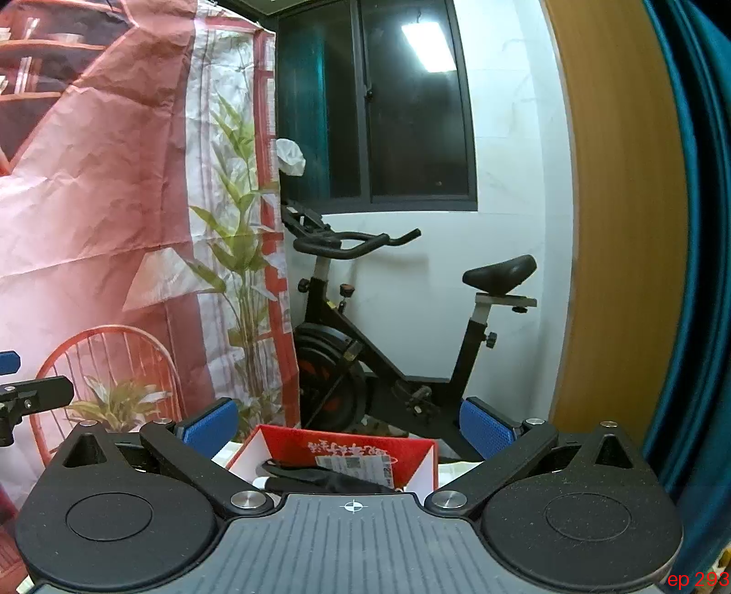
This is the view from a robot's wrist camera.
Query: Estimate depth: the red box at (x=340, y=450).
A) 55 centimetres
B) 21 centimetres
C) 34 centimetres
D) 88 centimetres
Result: A
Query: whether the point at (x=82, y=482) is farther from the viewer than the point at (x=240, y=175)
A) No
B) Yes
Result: A
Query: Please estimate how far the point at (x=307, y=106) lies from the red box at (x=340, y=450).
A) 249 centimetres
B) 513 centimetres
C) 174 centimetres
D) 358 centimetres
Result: C
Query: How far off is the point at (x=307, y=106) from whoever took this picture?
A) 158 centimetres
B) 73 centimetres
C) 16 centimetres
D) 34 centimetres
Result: A
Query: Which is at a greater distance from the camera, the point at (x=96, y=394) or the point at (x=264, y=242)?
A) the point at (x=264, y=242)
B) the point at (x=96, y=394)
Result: A
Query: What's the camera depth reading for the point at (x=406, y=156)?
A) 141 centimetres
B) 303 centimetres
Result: A
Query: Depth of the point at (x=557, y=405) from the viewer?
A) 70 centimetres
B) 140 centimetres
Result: A
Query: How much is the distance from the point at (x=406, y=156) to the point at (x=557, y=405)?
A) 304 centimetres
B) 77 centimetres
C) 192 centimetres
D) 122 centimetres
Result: D
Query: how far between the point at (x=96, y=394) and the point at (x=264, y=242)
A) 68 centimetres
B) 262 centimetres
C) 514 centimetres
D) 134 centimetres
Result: A
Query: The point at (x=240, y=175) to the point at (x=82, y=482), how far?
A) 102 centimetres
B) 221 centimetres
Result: A
